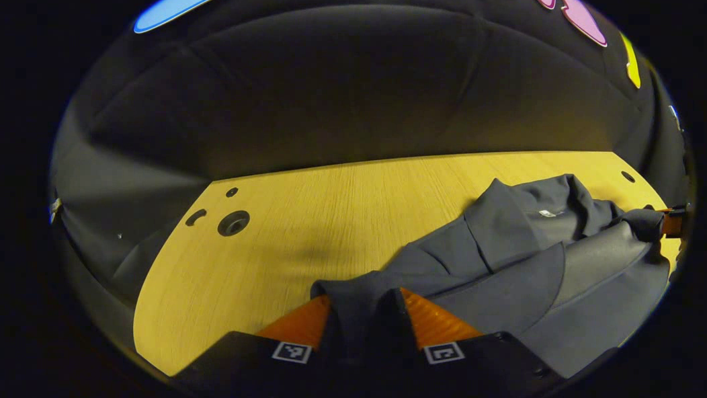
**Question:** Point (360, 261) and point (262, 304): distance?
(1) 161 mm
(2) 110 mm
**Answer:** (2) 110 mm

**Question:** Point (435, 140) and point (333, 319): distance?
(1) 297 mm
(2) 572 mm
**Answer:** (1) 297 mm

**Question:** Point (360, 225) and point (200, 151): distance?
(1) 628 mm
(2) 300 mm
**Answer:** (2) 300 mm

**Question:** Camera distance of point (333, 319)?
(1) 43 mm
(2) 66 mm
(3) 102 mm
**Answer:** (3) 102 mm

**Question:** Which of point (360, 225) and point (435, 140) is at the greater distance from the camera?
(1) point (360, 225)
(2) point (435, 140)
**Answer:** (2) point (435, 140)

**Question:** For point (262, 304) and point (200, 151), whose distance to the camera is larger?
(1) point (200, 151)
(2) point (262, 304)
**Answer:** (1) point (200, 151)

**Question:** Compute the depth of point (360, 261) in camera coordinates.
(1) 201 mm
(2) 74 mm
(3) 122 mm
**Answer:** (1) 201 mm

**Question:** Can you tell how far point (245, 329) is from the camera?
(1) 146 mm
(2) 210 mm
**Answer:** (1) 146 mm

